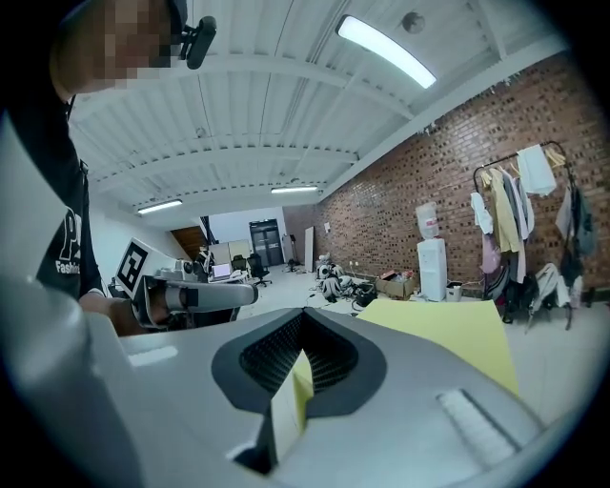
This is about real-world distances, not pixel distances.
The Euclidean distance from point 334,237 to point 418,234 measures 2.52 m.
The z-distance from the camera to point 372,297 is 2.11 m.
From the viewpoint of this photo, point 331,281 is 2.60 m away.
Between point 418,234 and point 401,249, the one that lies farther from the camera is point 401,249.
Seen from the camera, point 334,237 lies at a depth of 4.28 m.
